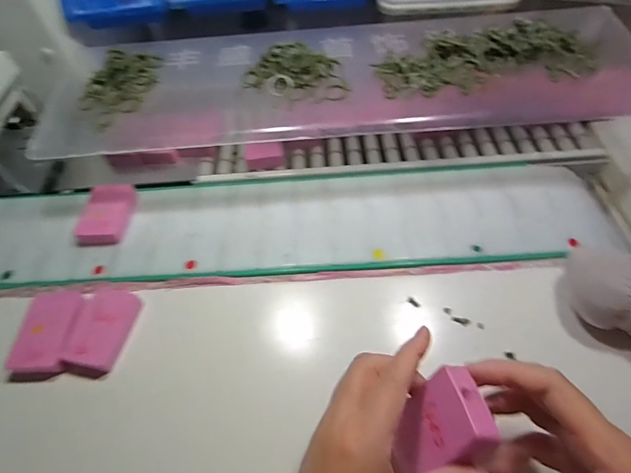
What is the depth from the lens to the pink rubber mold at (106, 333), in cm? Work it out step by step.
Edge pixels: (122, 290), (81, 375)
True size across the view ≈ 8.7 cm
Size in the image = √((122 − 81)² + (375 − 290)²) = 94 px
Focal length ≈ 380 px
Distance from the camera = focal length × true size / size in the image = 380 × 8.7 / 94 = 35.2 cm
